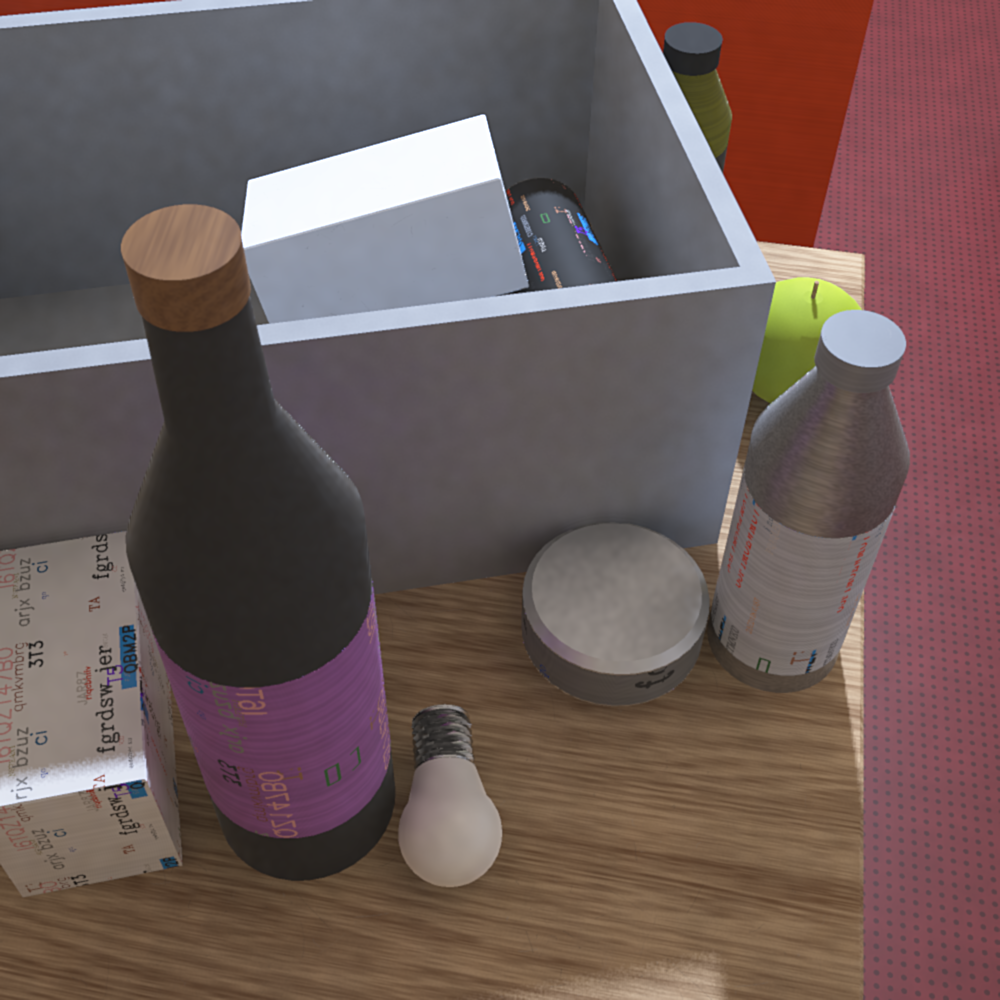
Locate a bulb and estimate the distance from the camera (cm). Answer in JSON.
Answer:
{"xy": [447, 803], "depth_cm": 51.0}

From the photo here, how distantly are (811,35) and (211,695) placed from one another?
0.84 m

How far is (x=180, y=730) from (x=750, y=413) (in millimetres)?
342

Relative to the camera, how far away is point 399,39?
67.9 centimetres

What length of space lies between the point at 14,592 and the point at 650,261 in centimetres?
34.2

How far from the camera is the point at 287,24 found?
661 mm

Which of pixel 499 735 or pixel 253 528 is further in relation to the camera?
pixel 499 735

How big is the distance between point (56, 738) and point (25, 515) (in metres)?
0.10

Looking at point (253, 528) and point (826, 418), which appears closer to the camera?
point (253, 528)

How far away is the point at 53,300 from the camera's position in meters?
0.76

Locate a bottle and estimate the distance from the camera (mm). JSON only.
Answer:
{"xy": [812, 510], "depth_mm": 495}

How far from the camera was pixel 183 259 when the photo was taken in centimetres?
32.2

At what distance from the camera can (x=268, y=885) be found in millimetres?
532

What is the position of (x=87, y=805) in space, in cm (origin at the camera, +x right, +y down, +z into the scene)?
(-15.4, 11.4, 48.3)

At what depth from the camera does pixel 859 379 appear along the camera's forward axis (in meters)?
0.46

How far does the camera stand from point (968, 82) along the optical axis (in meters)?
2.42

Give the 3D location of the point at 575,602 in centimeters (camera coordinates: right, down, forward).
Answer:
(3.4, 4.6, 58.1)

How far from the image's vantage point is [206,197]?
28.76 inches
